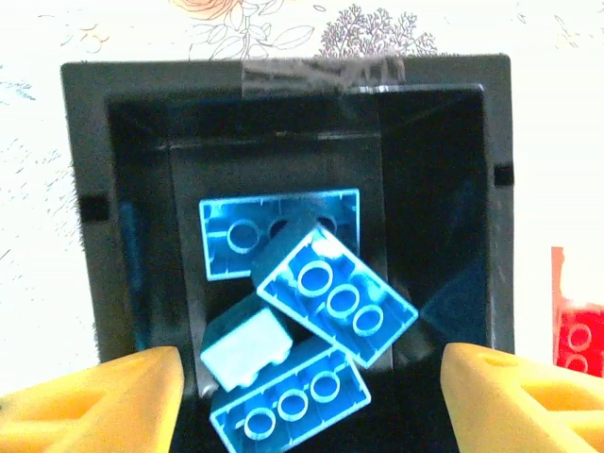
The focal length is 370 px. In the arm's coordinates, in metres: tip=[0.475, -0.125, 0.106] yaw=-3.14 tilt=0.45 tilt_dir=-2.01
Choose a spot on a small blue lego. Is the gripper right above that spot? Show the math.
Small blue lego: pixel (248, 339)
Going straight down, the gripper lands at: (288, 315)
Gap right in the picture ≈ -0.014 m
Gap up in the picture ≈ -0.012 m
Picture right, in the arm's axes = (cos(yaw), sin(yaw)) = (cos(-3.14), sin(-3.14)) = (-1.000, -0.002)
Picture up, in the arm's axes = (-sin(yaw), cos(yaw)) = (0.002, -1.000)
Move = gap right · picture right + gap up · picture up = -0.014 · (-1.000, -0.002) + (-0.012) · (0.002, -1.000) = (0.014, 0.012) m
Goal = tip + move = (0.475, -0.125) + (0.014, 0.012) = (0.489, -0.113) m
Distance to move = √(0.014² + 0.012²) = 0.018 m
Lined up (within 0.02 m)? 0.018 < 0.02, so yes
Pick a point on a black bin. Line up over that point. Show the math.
Black bin: pixel (432, 188)
Going straight down, the gripper lands at: (288, 315)
Gap right in the picture ≈ 0.056 m
Gap up in the picture ≈ 0.046 m
Picture right, in the arm's axes = (cos(yaw), sin(yaw)) = (cos(-3.14), sin(-3.14)) = (-1.000, -0.002)
Picture up, in the arm's axes = (-sin(yaw), cos(yaw)) = (0.002, -1.000)
Move = gap right · picture right + gap up · picture up = 0.056 · (-1.000, -0.002) + 0.046 · (0.002, -1.000) = (-0.056, -0.046) m
Goal = tip + move = (0.475, -0.125) + (-0.056, -0.046) = (0.419, -0.171) m
Distance to move = √((-0.056)² + (-0.046)²) = 0.072 m
Lined up already (within 0.02 m)? 0.072 ≥ 0.02, so no
